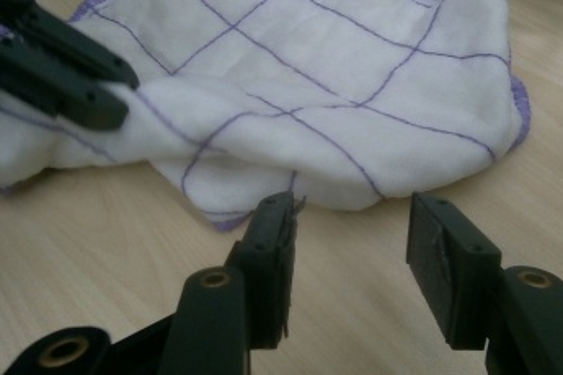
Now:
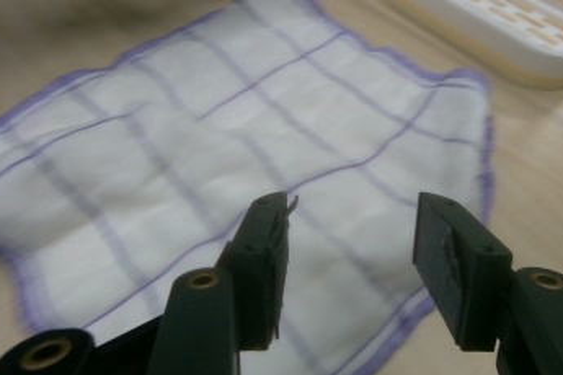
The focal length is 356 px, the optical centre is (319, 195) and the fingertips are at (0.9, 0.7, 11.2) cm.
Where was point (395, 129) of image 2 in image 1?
[401, 56]
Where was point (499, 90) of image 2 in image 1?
[515, 2]
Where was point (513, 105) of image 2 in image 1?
[532, 19]
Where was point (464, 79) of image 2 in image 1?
out of view
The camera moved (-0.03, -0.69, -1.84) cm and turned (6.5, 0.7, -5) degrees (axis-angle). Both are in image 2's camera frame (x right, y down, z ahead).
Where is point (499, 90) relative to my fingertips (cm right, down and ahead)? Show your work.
In image 1: (515, 2)
Lens distortion: small
With the camera's turn undone = (515, 2) rotated by (-6.5, -0.7, 5) degrees = (513, 69)
Parallax in y = 69 - 90 = -21 px
Pixels from centre = 69 - 195 = -126 px
Depth = (focal length · move down - pixels from centre · move ahead) / parallax = (356 · (-0.69) - (-126) · (-1.84)) / (-21) = (-245.64 - 231.84) / (-21) = -477.48 / (-21) = 22.7 cm
Right of the camera = (x - centre x) · depth / focal length = (499 - 319) · 22.7 / 356 = 11.5 cm
Down from the camera = (y - centre y) · depth / focal length = (90 - 195) · 22.7 / 356 = -6.7 cm
From the fingertips = (right, down, depth) - fingertips = (11.5, -6.7, 22.7) - (0.9, 0.7, 11.2) = (10.6, -7.4, 11.5) cm
Between the fingers? no
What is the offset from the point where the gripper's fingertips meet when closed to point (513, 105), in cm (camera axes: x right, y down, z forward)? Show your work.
In image 1: (532, 19)
Lens distortion: small
With the camera's turn undone = (532, 19) rotated by (-6.5, -0.7, 5) degrees = (529, 85)
Parallax in y = 85 - 105 = -20 px
Pixels from centre = 85 - 195 = -110 px
Depth = (focal length · move down - pixels from centre · move ahead) / parallax = (356 · (-0.69) - (-110) · (-1.84)) / (-20) = (-245.64 - 202.4) / (-20) = -448.04 / (-20) = 22.4 cm
Right of the camera = (x - centre x) · depth / focal length = (513 - 319) · 22.4 / 356 = 12.2 cm
Down from the camera = (y - centre y) · depth / focal length = (105 - 195) · 22.4 / 356 = -5.7 cm
From the fingertips = (right, down, depth) - fingertips = (12.2, -5.7, 22.4) - (0.9, 0.7, 11.2) = (11.3, -6.4, 11.2) cm
Between the fingers? no
